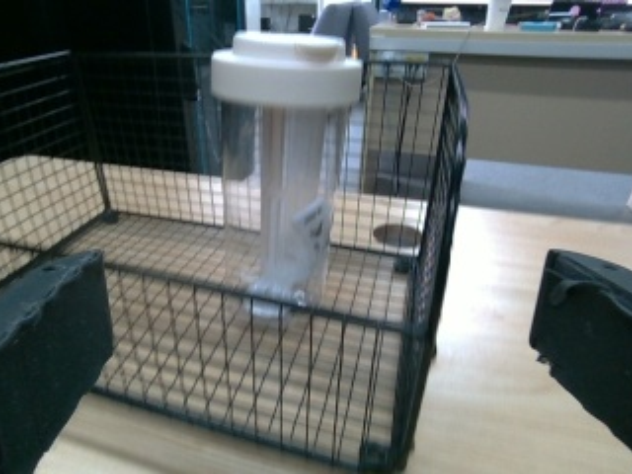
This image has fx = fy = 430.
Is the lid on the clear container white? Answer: Yes, the clear container has a white lid.
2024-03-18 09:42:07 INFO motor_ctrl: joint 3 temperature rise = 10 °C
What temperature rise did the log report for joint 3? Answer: The log reported a temperature rise of 10 °C for joint 3.
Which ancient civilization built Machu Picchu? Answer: Machu Picchu was built by the Inca in the 15th century.
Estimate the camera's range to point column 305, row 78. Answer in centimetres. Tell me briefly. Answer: Estimated at 21.0 cm.
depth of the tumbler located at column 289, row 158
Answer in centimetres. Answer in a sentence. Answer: The depth is 23.3 cm.
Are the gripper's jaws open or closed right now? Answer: They are open.
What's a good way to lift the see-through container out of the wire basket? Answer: Grip its sides gently and lift straight up.
